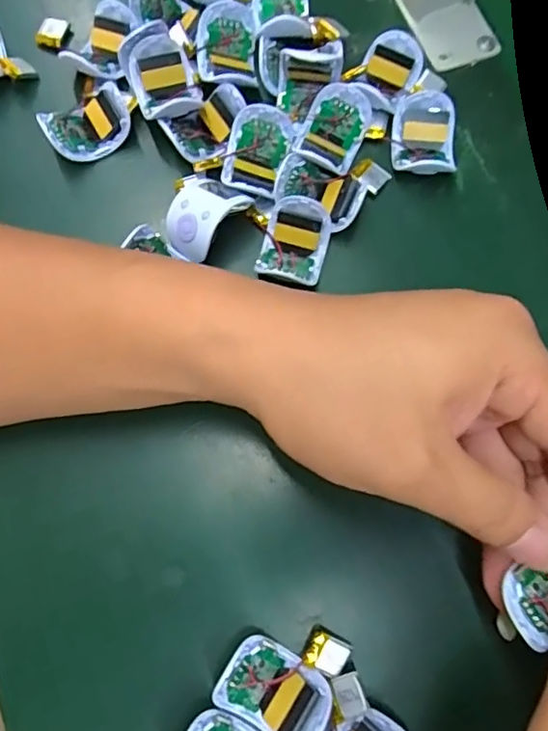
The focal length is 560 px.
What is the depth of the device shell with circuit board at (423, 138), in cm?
27.6
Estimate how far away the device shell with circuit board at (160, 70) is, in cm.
27.4
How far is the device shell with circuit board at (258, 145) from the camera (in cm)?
26.7
